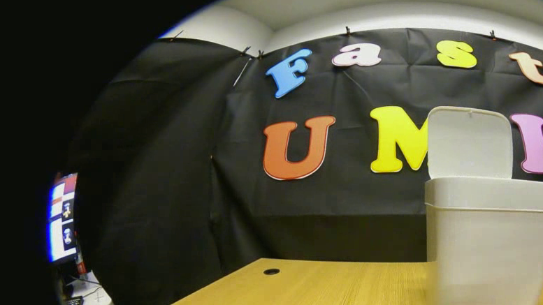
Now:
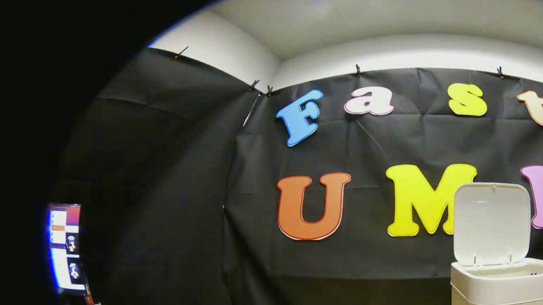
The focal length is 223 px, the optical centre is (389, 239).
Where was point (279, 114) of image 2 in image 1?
[269, 71]
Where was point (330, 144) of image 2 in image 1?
[317, 93]
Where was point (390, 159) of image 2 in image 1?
[375, 102]
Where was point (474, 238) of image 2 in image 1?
[449, 158]
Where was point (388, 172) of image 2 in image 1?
[373, 113]
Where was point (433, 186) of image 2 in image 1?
[418, 125]
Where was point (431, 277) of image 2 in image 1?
[413, 213]
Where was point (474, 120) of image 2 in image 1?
[463, 71]
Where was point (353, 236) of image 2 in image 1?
[335, 174]
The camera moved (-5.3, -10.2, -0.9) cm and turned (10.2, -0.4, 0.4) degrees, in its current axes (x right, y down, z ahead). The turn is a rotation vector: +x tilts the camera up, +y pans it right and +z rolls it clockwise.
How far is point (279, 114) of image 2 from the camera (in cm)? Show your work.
Match in image 1: (269, 71)
Lens distortion: too large to triangulate
Depth ≈ 78.0 cm
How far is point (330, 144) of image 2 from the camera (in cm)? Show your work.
Match in image 1: (317, 93)
Lens distortion: too large to triangulate
Depth ≈ 77.6 cm
